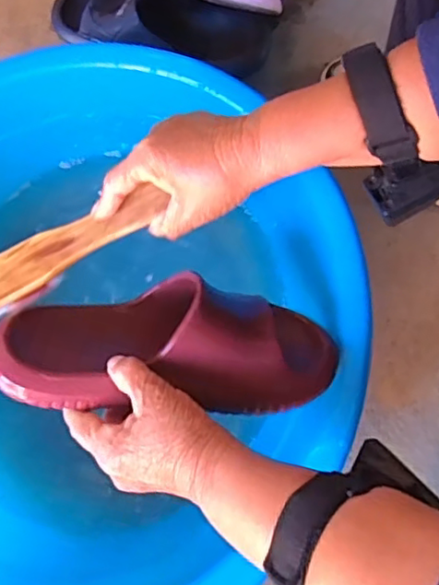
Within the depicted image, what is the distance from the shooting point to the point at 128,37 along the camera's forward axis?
0.62 meters

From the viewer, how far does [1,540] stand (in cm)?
51.8

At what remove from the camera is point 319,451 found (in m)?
0.45

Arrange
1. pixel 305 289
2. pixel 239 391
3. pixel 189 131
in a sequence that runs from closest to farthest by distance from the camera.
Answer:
pixel 189 131
pixel 239 391
pixel 305 289

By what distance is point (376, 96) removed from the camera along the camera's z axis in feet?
0.99

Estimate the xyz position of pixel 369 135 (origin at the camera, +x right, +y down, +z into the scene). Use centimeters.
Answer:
(8.4, -8.9, 31.4)

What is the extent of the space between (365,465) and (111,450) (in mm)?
153

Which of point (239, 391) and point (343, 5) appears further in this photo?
point (343, 5)

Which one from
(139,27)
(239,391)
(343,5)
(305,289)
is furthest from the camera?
(343,5)

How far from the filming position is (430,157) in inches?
12.78

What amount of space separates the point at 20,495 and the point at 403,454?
350 mm

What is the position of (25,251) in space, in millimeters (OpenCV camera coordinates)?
(-142, -35, 433)

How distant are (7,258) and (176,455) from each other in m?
0.19

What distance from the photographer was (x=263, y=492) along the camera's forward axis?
34.1cm

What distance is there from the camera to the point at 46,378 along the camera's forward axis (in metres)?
0.41

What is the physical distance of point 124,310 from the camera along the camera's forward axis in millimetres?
464

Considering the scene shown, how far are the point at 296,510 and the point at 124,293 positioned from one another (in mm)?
335

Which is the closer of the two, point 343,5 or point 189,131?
point 189,131

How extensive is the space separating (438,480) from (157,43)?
528 mm

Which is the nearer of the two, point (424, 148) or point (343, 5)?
point (424, 148)

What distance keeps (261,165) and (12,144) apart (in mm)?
336

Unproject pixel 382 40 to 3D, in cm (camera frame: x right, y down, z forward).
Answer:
(20.6, -31.8, 68.1)

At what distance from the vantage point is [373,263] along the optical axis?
0.66 m
